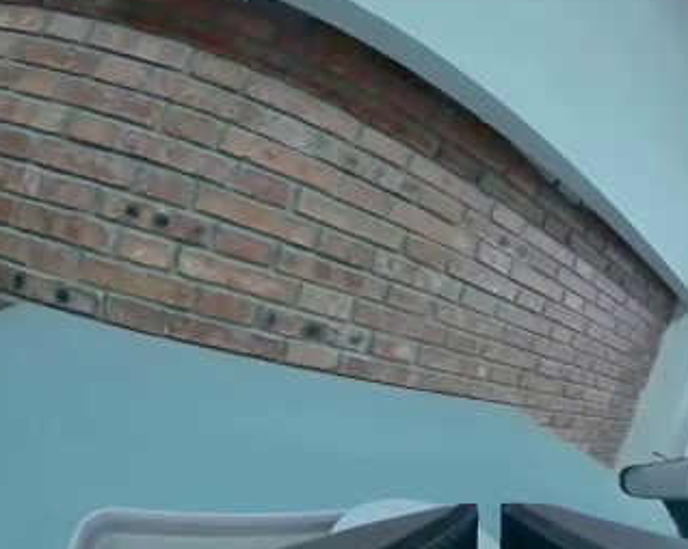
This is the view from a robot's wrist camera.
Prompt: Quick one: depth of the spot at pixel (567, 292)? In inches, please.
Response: 34.3

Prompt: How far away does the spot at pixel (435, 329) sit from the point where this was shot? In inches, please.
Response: 31.0

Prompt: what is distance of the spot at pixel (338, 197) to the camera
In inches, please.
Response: 28.3

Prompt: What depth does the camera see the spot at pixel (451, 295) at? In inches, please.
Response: 31.0

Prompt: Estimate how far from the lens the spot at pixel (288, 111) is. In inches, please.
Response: 27.1

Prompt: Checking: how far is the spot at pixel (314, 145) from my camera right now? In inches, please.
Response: 27.7

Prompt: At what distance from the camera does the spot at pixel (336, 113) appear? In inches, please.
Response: 27.8

